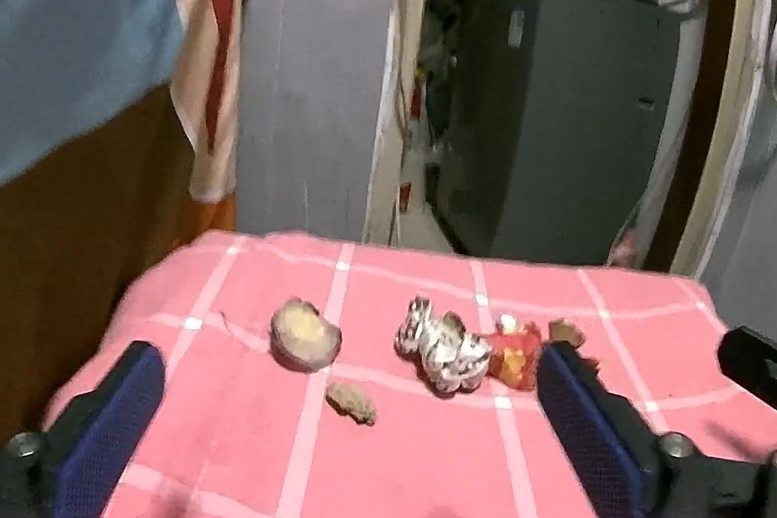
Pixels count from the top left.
The gripper's maximum opening is 0.08 m. Is the round peel narrow enough to go between the fingers? Answer yes or no. -> yes
Given the round peel, is the pink checked cloth at (344,500) down or up from it in the picture? -> down
To be placed on the small brown crumb, does the pink checked cloth at (344,500) have to go down or up in the frame? -> up
